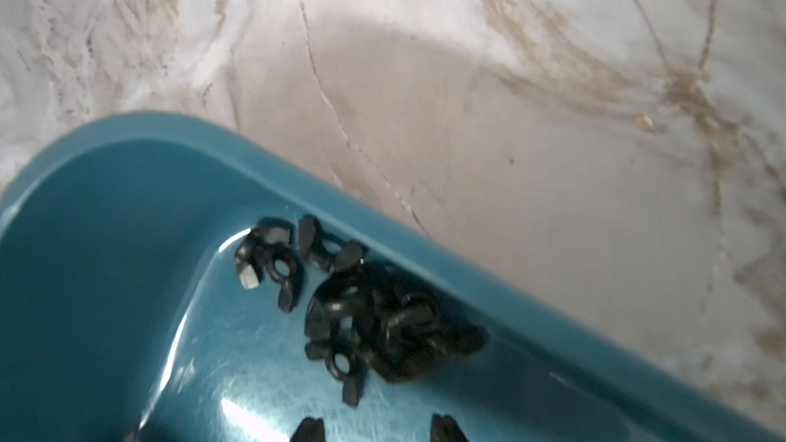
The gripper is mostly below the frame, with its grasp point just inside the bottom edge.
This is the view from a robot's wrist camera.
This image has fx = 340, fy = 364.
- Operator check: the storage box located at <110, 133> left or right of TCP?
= left
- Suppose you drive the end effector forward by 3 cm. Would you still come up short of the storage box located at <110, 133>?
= No
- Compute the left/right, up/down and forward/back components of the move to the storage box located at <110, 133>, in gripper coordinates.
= Left 6.2 cm; up 7.3 cm; forward 1.6 cm
